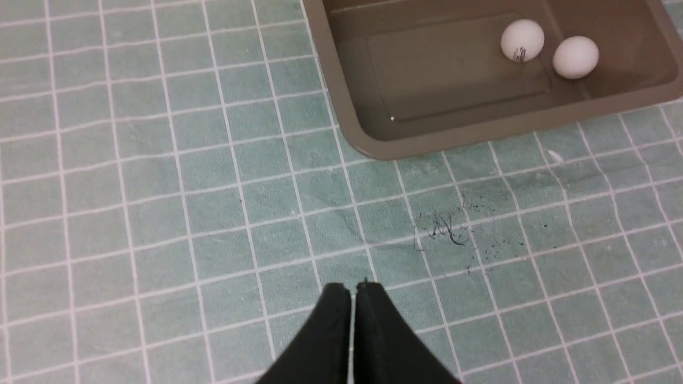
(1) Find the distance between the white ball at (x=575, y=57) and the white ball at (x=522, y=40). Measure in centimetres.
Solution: 5.2 cm.
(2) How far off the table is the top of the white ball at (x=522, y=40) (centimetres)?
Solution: 3.5 cm.
